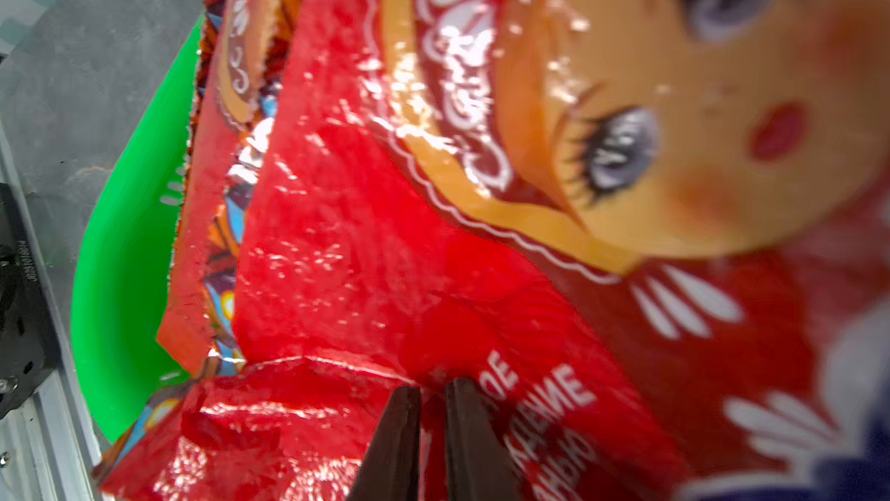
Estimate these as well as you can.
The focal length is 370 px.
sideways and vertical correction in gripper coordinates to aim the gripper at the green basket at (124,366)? left: 12.7 cm, down: 3.4 cm
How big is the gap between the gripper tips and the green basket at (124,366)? roughly 13.8 cm
